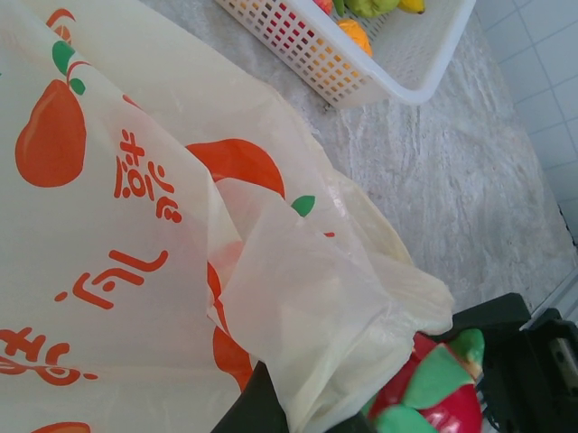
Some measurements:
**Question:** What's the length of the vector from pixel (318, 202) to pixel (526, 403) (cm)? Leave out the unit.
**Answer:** 19.6

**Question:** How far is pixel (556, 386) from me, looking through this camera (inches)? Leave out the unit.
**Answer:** 8.0

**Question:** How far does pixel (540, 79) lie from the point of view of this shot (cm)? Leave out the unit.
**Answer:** 60.8

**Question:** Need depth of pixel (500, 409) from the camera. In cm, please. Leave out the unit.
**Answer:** 22.9

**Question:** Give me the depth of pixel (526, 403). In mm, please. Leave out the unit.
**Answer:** 219

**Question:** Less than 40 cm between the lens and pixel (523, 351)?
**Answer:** Yes.

